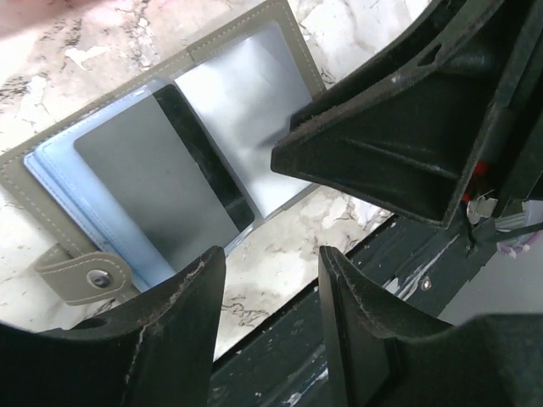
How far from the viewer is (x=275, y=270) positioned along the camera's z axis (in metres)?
0.239

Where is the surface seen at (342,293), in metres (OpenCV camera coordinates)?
(0.019, 0.024, 0.094)

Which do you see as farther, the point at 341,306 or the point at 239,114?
the point at 239,114

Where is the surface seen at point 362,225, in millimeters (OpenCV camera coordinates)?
(71, 17, 282)

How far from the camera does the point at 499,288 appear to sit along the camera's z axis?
0.419 metres

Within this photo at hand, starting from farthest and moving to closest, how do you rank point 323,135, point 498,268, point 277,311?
1. point 498,268
2. point 277,311
3. point 323,135

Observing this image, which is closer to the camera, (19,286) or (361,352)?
(361,352)

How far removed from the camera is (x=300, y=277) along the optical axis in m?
0.252

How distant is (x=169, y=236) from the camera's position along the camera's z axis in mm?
185

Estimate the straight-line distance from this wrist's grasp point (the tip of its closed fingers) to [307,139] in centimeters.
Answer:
5.1

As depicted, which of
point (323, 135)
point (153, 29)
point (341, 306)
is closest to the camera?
point (341, 306)

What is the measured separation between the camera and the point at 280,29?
195 mm

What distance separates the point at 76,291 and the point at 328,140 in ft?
0.402

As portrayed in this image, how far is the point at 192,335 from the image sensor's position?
0.099 m

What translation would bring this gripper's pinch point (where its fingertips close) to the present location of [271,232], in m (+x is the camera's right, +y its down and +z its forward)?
(0.000, -0.002, 0.085)

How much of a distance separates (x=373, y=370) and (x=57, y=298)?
15.9 centimetres

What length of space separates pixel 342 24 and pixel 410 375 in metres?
0.250

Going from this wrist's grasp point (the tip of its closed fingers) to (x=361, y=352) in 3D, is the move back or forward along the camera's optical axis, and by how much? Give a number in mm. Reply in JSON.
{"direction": "back", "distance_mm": 77}

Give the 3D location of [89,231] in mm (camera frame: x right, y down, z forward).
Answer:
(-80, 13, 166)

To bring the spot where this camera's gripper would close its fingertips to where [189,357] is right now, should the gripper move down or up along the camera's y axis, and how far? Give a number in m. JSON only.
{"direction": "down", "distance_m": 0.020}

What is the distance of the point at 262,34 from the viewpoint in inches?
7.54

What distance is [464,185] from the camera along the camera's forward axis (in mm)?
133

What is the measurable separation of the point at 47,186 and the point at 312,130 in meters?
0.113

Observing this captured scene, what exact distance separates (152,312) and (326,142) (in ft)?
0.341

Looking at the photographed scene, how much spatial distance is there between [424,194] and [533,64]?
0.199 feet

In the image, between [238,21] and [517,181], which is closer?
[517,181]

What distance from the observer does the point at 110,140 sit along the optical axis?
166 mm
